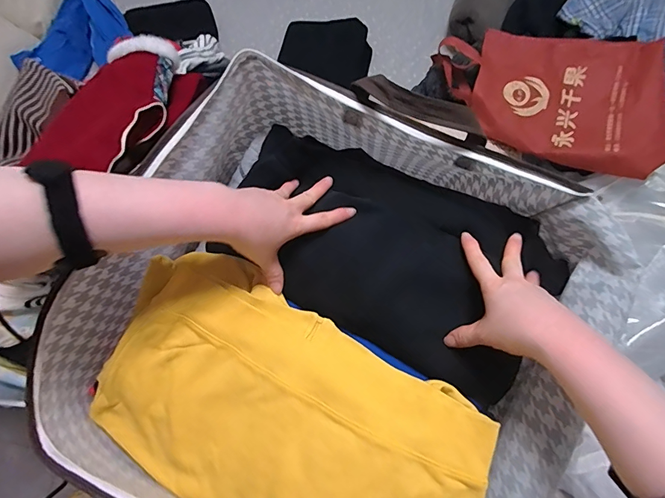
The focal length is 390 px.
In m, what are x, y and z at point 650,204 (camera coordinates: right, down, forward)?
(0.697, -0.098, 0.841)

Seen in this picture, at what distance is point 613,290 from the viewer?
38.0 cm

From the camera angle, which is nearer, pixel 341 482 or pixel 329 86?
pixel 341 482

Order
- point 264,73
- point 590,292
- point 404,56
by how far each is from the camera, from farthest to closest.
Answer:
point 404,56, point 264,73, point 590,292

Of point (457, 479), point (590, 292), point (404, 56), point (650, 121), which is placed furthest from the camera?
point (404, 56)

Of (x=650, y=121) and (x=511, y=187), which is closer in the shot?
(x=511, y=187)

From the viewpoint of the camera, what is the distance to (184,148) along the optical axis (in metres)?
0.432

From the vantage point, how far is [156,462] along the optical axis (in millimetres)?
414

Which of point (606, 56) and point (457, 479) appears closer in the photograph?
point (457, 479)

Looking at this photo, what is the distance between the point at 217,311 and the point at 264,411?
11.7 cm

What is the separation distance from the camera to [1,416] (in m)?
1.417

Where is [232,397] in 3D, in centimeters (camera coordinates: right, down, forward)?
(-10.4, 15.4, 40.4)

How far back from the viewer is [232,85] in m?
0.433

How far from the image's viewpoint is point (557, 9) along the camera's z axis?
1.000 m

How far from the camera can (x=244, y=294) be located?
0.436 meters

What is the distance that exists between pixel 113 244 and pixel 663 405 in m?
0.402

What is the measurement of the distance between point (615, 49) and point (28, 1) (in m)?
1.535

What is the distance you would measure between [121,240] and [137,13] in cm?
117.4

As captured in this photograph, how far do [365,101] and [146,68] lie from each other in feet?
1.404

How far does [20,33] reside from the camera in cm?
111.1

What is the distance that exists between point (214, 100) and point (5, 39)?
1.123 m

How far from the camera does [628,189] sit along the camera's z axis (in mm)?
896

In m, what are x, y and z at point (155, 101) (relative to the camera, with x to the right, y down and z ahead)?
(-0.264, -0.221, 0.581)
